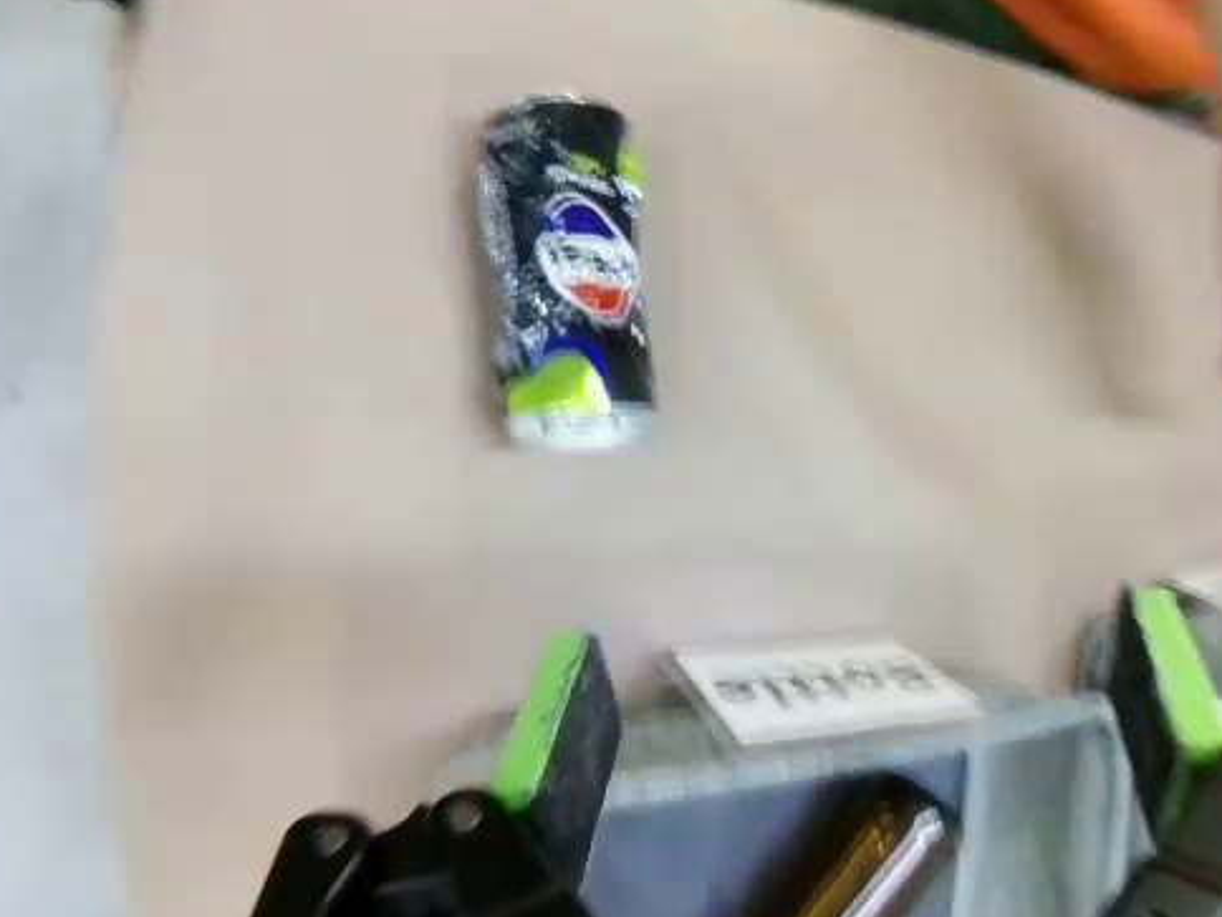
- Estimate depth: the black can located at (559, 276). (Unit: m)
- The black can located at (559, 276) sits about 0.327 m away.
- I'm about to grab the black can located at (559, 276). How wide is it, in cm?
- Looks like 6.1 cm.
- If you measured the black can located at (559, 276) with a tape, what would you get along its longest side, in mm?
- That's around 134 mm.
